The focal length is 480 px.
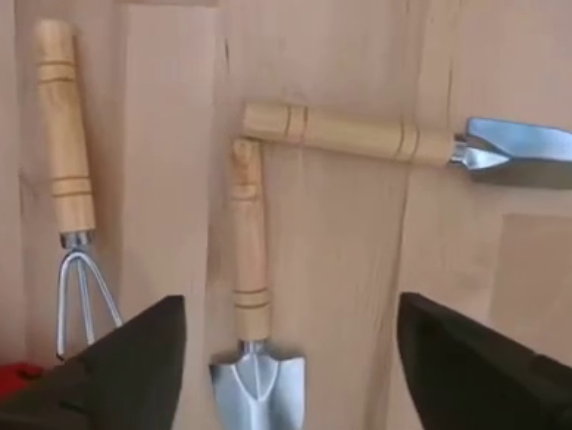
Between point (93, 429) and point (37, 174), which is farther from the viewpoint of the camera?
point (37, 174)

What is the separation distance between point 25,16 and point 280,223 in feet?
0.488

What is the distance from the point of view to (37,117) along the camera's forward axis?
0.215 meters

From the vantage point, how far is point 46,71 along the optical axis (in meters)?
0.200

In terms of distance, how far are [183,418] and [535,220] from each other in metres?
0.199

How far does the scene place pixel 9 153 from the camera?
21.6 cm

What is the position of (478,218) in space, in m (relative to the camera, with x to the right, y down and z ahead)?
(0.090, 0.002, 0.230)

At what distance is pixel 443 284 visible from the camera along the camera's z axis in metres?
0.234

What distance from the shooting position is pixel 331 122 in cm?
21.1

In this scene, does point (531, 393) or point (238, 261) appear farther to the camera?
point (238, 261)

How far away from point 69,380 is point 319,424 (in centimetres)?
20.5

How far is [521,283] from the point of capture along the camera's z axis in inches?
9.28

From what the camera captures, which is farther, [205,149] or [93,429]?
[205,149]

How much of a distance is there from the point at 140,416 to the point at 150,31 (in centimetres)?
18.5

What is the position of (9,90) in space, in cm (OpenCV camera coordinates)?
(-12.8, -5.8, 21.2)

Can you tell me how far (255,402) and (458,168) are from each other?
5.92 inches

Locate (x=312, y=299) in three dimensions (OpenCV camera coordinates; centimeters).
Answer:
(1.2, 4.1, 23.2)

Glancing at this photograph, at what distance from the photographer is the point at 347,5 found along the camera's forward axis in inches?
8.44

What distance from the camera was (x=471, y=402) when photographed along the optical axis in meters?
0.078

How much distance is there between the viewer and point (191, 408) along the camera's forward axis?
0.782 ft

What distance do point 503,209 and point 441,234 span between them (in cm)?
3.0
